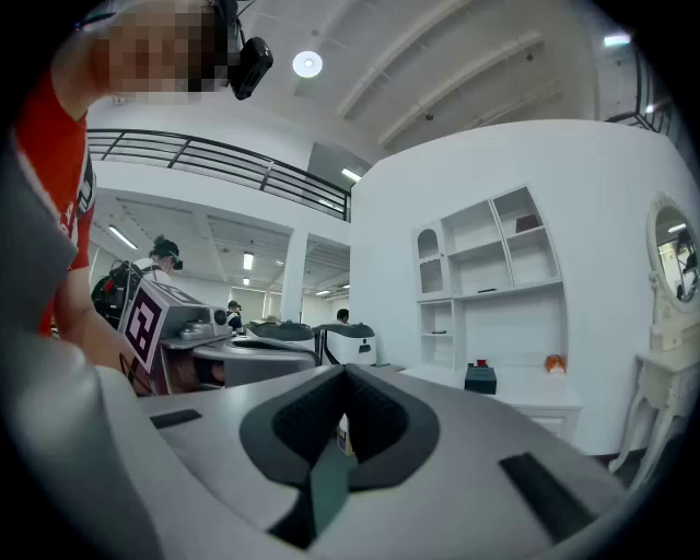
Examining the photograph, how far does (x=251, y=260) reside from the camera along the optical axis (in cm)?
300.1

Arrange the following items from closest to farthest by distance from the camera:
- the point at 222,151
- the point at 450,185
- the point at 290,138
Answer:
1. the point at 450,185
2. the point at 222,151
3. the point at 290,138

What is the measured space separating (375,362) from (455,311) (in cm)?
96.2

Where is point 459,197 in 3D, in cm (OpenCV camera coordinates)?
(98.8, -74.9, 125.0)

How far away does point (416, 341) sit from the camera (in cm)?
142.1

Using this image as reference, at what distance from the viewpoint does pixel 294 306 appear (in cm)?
193.1

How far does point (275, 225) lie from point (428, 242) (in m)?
1.837

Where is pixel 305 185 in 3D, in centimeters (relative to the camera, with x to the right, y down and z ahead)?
(-83.4, -174.3, 274.5)

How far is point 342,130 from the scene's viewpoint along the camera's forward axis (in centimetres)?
319.2

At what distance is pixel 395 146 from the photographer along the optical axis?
3694mm

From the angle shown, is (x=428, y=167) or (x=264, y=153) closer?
(x=428, y=167)

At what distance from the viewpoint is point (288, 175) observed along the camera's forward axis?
2426 mm

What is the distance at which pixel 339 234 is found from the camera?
2.522 m

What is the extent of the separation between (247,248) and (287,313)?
2.091 m

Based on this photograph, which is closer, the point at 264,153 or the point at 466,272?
the point at 466,272

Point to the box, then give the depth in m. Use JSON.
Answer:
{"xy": [481, 380], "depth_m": 0.559}

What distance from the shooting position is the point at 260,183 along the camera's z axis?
205.8cm

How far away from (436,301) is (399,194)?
146.5cm
